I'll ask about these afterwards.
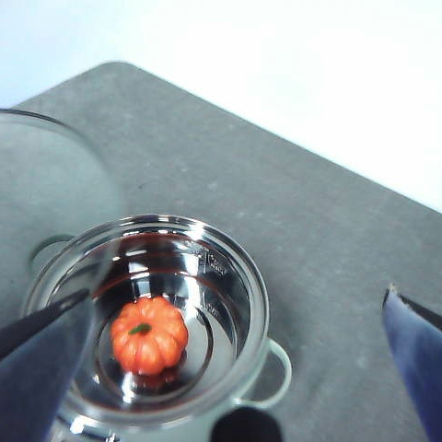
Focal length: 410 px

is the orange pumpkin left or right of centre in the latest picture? left
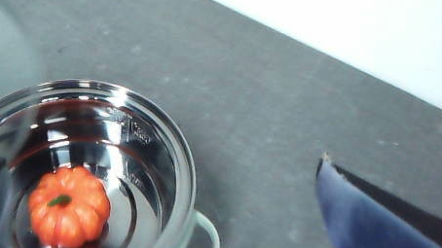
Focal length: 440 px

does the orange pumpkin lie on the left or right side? left
